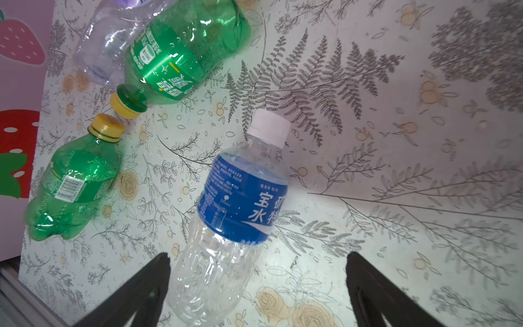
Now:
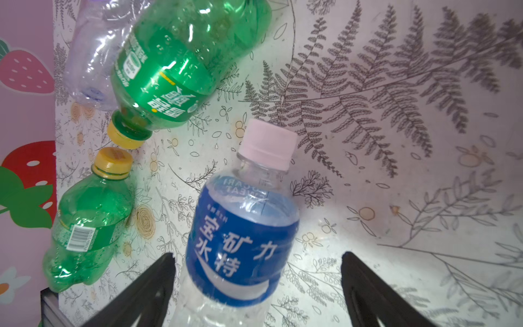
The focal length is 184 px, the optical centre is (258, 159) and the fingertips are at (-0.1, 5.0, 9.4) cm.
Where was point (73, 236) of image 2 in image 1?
[63, 186]
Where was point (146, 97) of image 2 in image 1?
[156, 79]
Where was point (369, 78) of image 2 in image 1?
[309, 80]
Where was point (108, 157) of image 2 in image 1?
[104, 120]
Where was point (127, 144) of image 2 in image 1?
[127, 114]
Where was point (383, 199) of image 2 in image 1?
[313, 162]
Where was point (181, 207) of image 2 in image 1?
[164, 171]
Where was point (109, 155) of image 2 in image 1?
[106, 120]
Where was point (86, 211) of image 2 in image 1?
[78, 164]
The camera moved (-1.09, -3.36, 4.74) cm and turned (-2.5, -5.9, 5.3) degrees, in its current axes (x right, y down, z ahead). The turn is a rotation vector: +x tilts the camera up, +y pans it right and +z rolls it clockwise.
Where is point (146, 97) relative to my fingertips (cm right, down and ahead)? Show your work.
Same point in image 1: (156, 79)
Lens distortion: small, but non-square pixels can throw off triangulation
Depth: about 12.1 cm
Right of the camera: about -7.4 cm
Down from the camera: about -3.8 cm
From the fingertips = (right, down, depth) - fingertips = (-7.4, -3.8, 12.1) - (-0.1, 5.0, 9.4) = (-7.3, -8.8, 2.7) cm
Would closing now pinch that exact spot? no
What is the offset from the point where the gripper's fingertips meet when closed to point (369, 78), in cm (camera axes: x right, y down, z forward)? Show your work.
Same point in image 1: (309, 80)
Lens distortion: small
Corrected for the turn = (309, 80) rotated by (2.5, 5.9, -5.3) degrees = (323, 62)
Parallax in x = 323 - 369 = -46 px
Pixels from centre = 323 - 258 = 65 px
Depth = (focal length * move right - pixels from centre * move ahead) / parallax = (184 * (-1.09) - 65 * 4.74) / (-46) = (-200.56 - 308.1) / (-46) = -508.66 / (-46) = 11.1 cm
Right of the camera: about 6.7 cm
Down from the camera: about -4.6 cm
From the fingertips = (right, down, depth) - fingertips = (6.7, -4.6, 11.1) - (-0.1, 5.0, 9.4) = (6.8, -9.6, 1.7) cm
Would closing now pinch that exact spot? no
